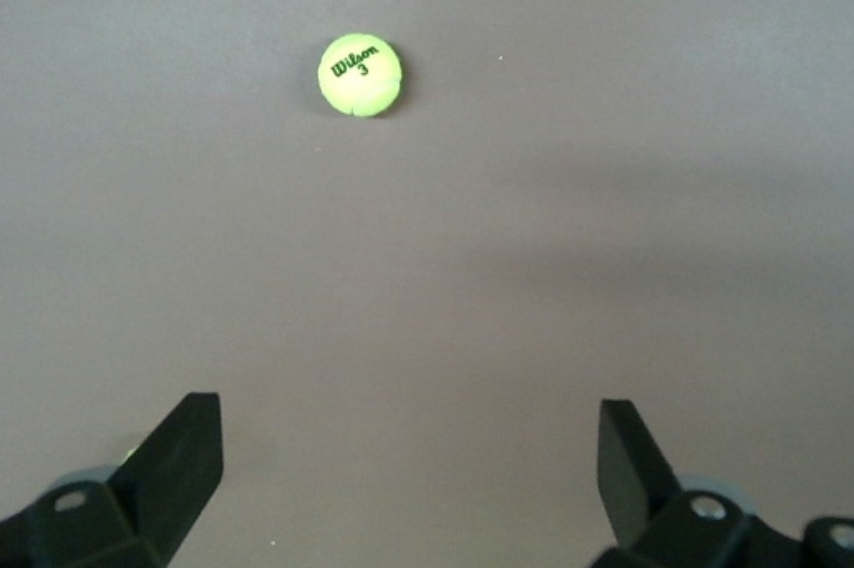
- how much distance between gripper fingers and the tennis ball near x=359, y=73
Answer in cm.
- 38.7 cm from the fingertips.
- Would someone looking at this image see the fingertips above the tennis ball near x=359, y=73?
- No.
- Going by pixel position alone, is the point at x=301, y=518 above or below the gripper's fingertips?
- The point at x=301, y=518 appears below the gripper's fingertips in the frame.
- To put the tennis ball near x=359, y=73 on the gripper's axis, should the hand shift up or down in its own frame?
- Move up.
